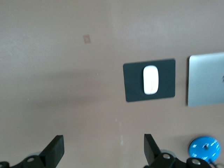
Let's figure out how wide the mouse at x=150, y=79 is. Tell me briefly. Roughly 2.4in.
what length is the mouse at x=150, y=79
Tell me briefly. Probably 4.6in.
